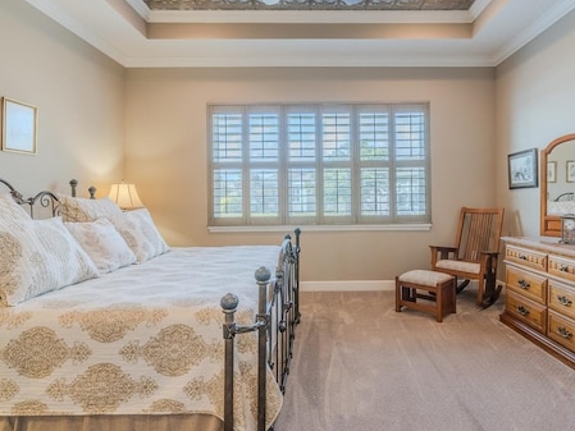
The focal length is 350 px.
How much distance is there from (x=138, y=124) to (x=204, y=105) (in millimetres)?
866

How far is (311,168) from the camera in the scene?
14.9 ft

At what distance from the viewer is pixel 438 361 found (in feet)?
8.46

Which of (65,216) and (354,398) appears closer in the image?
(354,398)

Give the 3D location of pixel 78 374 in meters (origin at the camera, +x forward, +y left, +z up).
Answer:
(1.62, 0.86, -0.66)

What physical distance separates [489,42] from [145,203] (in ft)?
15.5

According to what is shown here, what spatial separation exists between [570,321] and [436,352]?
1.00 metres

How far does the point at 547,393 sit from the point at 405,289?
5.58ft

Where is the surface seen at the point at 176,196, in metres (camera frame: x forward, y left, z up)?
(4.69, 1.41, 0.26)

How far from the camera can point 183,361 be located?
1575mm

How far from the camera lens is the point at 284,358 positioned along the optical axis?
2454 mm

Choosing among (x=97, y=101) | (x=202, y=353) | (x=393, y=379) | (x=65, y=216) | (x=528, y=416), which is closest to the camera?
(x=202, y=353)

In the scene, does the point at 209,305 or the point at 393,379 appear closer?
the point at 209,305

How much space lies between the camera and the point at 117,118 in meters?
4.50

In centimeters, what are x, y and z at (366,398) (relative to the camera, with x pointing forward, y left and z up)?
(218, -51, -113)

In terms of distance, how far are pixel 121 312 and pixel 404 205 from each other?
144 inches

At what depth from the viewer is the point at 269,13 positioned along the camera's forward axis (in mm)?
3852

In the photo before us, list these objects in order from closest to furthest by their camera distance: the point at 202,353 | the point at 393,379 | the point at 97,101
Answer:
the point at 202,353 < the point at 393,379 < the point at 97,101

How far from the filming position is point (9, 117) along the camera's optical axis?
3.01 meters

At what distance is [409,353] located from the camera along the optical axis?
273cm

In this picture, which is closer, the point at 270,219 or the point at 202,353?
the point at 202,353

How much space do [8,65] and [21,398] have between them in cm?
261

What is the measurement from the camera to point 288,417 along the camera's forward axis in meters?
2.05
